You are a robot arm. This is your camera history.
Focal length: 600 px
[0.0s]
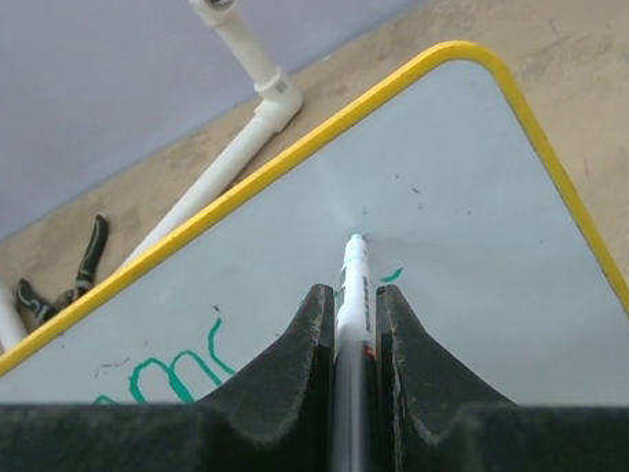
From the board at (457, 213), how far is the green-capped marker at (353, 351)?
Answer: ~0.116 metres
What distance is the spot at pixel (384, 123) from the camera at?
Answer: ~0.207 metres
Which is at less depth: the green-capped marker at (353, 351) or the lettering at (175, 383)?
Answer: The green-capped marker
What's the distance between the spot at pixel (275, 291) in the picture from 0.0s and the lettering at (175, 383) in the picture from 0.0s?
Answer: ~0.058 metres
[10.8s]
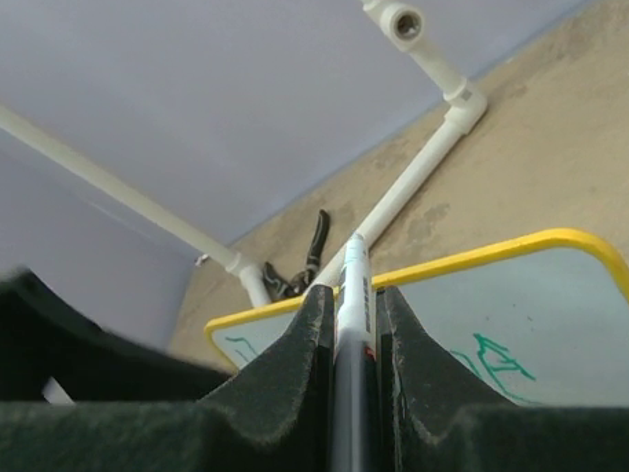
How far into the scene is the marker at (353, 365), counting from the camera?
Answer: ~0.112 metres
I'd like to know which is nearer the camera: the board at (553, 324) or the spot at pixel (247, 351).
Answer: The board at (553, 324)
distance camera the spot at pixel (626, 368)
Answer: ~0.241 metres
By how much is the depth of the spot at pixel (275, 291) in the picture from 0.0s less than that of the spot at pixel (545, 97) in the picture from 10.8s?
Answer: 0.375 metres
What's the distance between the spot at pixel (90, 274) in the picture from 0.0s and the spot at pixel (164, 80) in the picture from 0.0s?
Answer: ~0.237 metres
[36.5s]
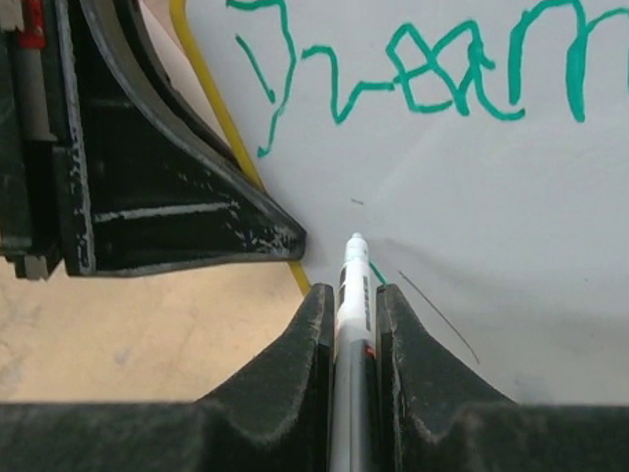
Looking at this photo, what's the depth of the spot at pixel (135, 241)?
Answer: ~0.225 metres
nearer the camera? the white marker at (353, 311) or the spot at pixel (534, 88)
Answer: The white marker at (353, 311)
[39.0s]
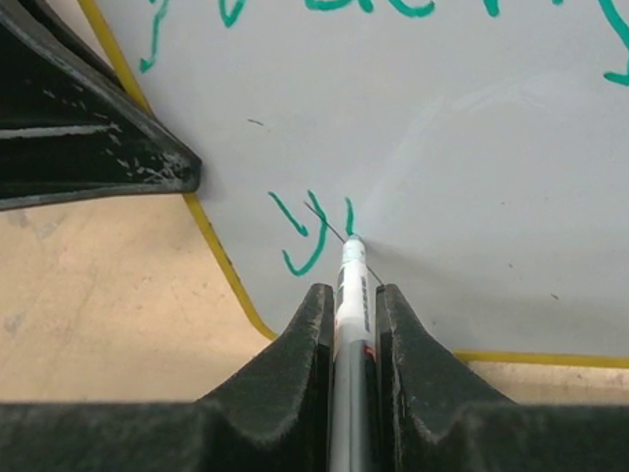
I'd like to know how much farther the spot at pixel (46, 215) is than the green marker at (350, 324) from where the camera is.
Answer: ~0.308 metres
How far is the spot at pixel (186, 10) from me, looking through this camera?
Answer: ~0.180 metres
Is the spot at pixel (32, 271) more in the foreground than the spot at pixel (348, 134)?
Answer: No
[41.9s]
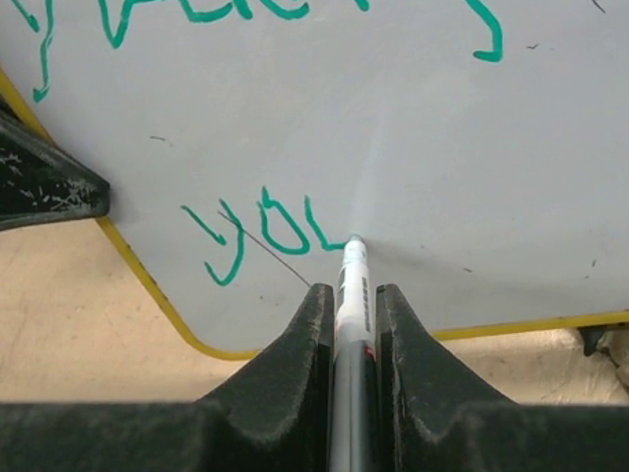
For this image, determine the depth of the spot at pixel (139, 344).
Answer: ~0.334 metres
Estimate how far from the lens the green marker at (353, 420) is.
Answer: ~0.097 metres
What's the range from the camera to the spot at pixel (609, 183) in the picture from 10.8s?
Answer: ~0.484 metres
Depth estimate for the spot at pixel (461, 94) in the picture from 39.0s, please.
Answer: ~0.166 metres
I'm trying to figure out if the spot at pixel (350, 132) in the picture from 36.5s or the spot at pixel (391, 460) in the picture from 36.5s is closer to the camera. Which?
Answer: The spot at pixel (391, 460) in the picture from 36.5s
